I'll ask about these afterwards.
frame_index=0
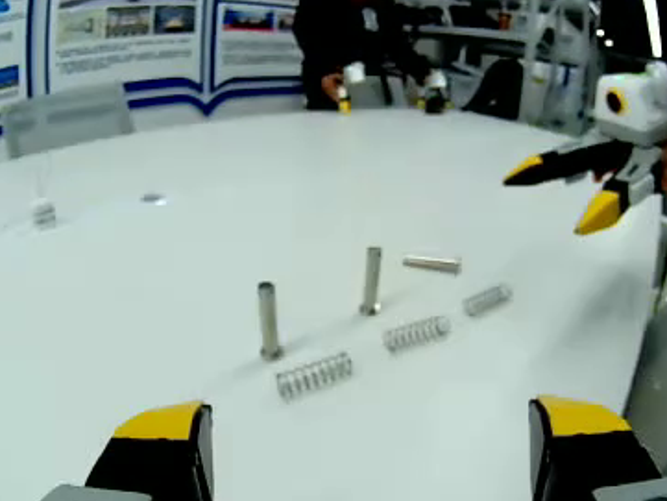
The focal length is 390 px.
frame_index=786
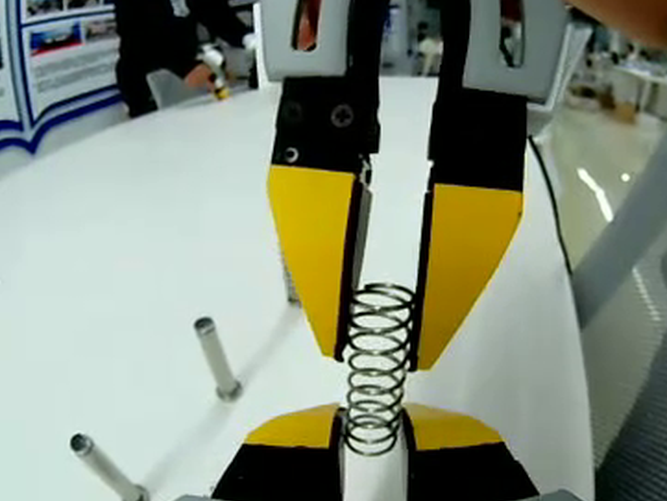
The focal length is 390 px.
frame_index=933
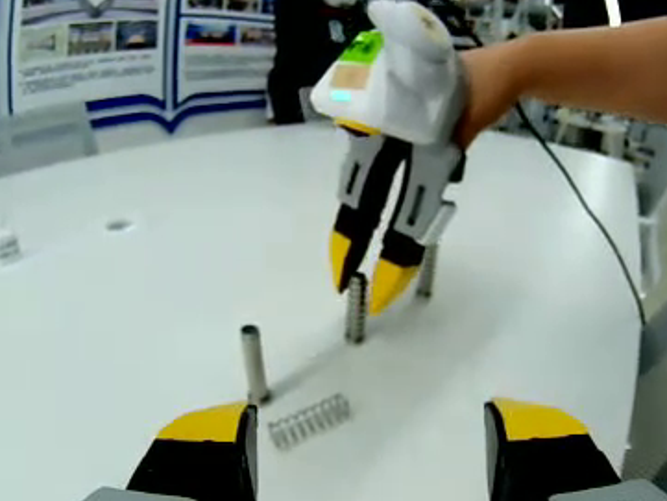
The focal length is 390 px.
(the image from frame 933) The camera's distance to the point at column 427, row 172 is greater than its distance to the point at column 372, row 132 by 0.03 m.
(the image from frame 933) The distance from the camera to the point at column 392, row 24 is 0.16 m.
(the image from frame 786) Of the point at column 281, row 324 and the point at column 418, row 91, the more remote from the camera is the point at column 418, row 91.
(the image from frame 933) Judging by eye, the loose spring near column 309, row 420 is 0.22 m from the camera.
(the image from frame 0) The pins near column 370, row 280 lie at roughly 0.31 m from the camera.
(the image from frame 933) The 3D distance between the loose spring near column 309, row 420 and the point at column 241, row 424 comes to 0.15 m.
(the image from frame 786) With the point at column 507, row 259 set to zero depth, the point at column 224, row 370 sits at -0.12 m.
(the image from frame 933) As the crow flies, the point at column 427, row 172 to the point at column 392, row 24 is 0.10 m.
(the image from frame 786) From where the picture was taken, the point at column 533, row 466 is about 0.17 m away.
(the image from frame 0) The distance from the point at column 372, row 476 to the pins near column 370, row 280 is 0.16 m.
